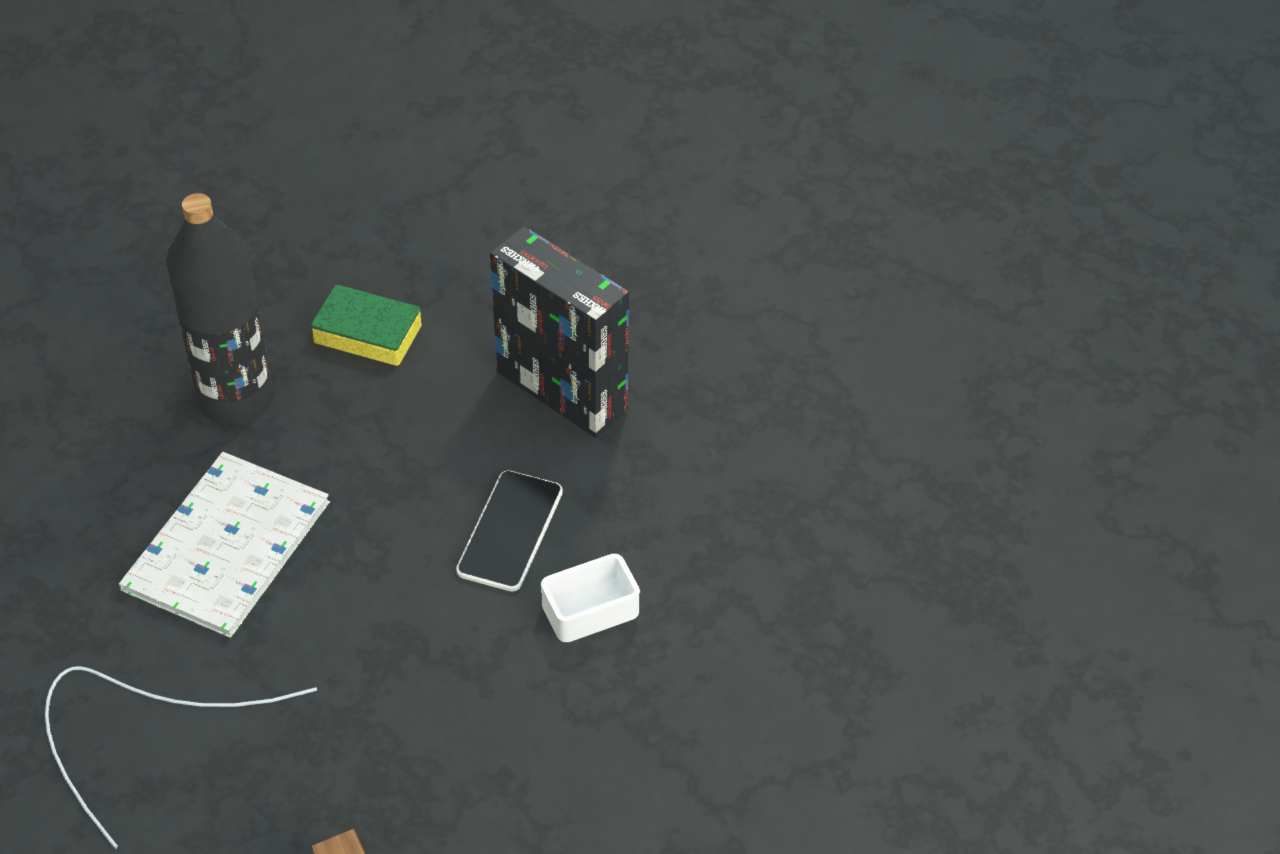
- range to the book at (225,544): 8ft
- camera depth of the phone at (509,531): 8ft
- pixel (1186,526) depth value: 8ft
